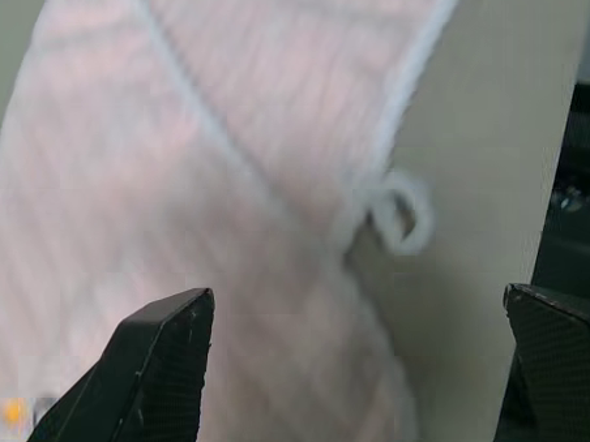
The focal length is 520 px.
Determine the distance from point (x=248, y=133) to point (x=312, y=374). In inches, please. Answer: 3.7 in
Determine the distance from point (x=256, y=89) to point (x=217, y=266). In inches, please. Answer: 3.1 in
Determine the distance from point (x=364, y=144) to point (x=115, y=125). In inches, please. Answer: 3.9 in
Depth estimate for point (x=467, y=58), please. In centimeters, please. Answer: 19.8 cm
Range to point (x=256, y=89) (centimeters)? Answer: 20.5 cm
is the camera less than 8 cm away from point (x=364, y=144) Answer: no
